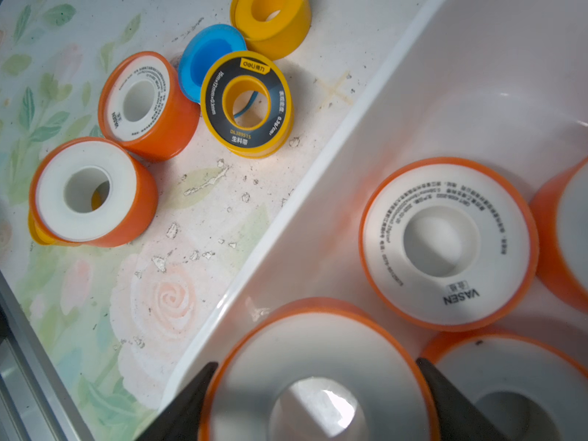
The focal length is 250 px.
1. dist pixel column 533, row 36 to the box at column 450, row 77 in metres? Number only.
0.032
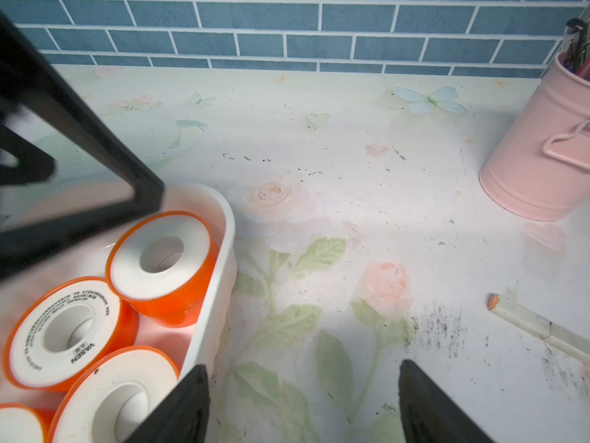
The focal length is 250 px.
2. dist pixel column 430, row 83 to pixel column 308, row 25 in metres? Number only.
0.236
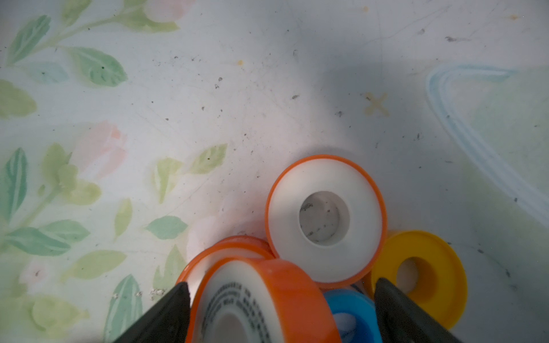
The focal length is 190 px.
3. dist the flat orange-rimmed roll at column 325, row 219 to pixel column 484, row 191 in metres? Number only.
0.121
